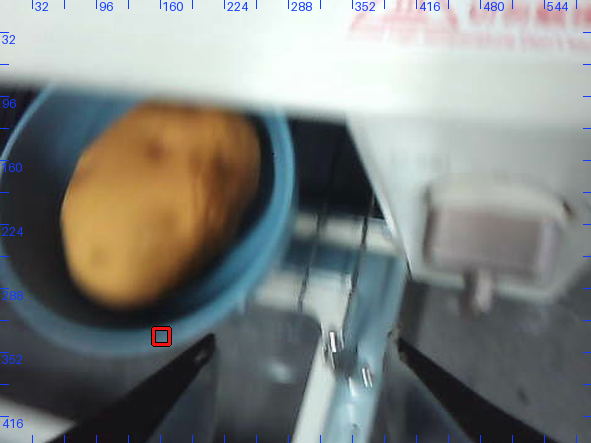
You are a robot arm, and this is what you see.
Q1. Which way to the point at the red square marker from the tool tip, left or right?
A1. Left.

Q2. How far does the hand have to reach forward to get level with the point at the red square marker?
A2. 0.054 m.

